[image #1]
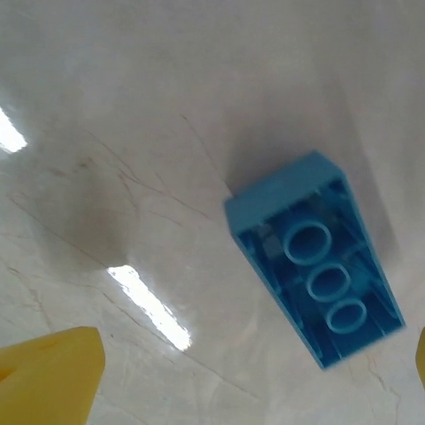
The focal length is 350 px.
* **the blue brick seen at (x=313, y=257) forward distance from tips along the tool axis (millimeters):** 13
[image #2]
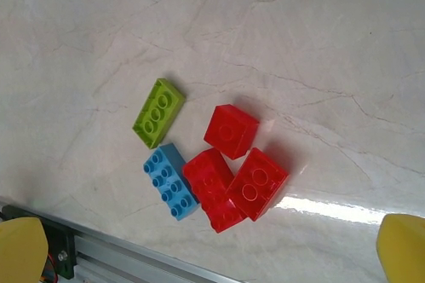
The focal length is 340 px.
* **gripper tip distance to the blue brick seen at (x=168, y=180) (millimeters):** 219
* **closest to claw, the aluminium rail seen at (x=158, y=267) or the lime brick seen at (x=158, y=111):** lime brick
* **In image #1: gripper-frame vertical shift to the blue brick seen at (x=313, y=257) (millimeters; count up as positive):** 19
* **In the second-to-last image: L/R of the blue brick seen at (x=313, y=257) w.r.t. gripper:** right
